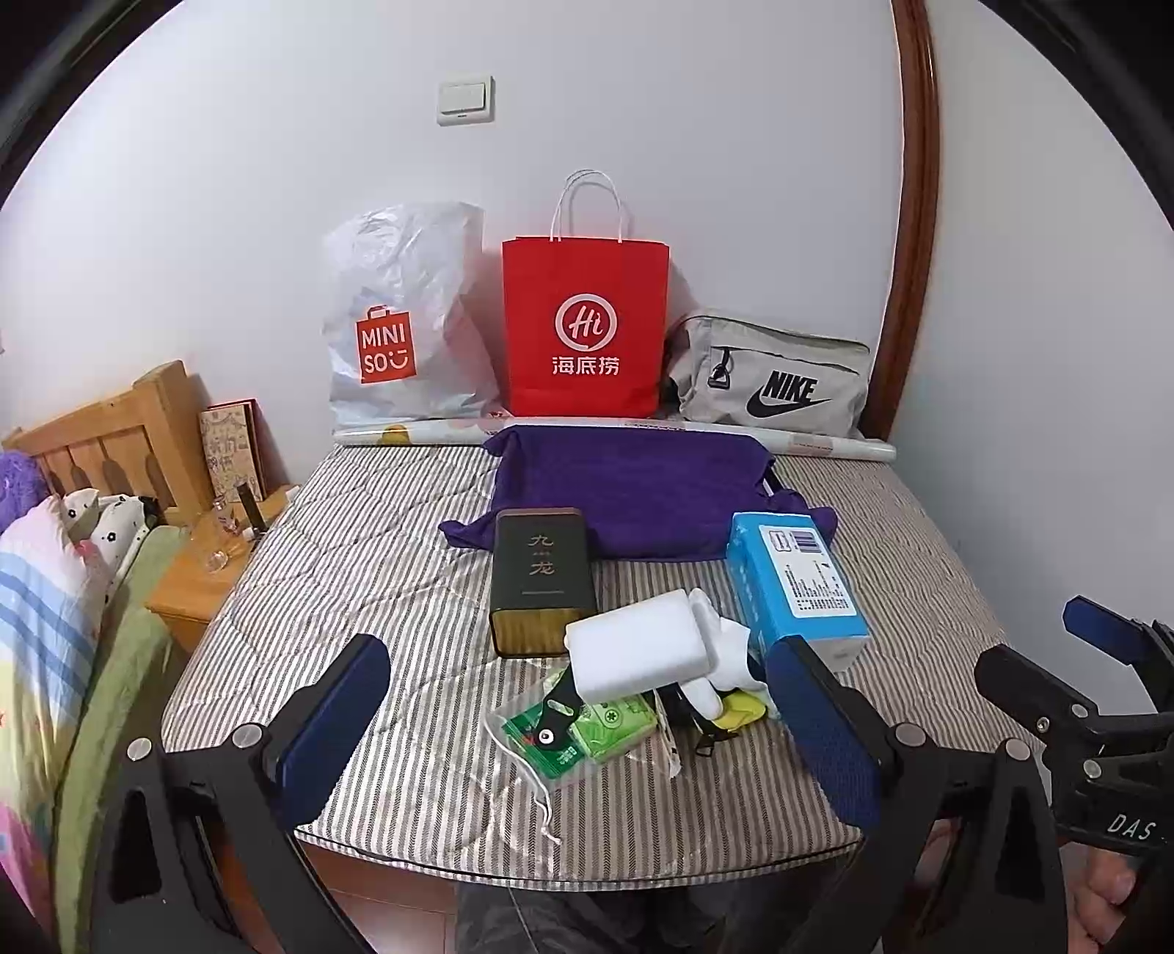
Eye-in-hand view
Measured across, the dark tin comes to 0.08 m.
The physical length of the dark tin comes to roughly 0.13 m.
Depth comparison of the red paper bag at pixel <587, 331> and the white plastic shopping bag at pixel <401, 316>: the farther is the red paper bag.
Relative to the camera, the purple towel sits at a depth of 0.54 m.
